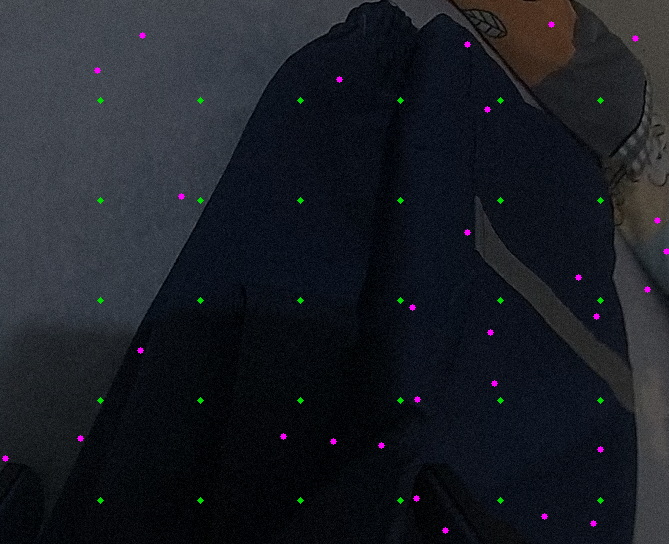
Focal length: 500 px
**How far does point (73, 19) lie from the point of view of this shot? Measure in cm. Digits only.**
15.9

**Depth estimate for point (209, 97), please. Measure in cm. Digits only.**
18.6

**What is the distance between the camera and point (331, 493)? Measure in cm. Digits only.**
10.4

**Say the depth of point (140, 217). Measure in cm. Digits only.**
14.4

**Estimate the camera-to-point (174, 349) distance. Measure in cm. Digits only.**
11.0

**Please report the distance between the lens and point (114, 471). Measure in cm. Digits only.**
9.1

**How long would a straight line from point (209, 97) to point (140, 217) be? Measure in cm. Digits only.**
6.9

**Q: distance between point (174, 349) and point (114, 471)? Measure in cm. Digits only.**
3.2

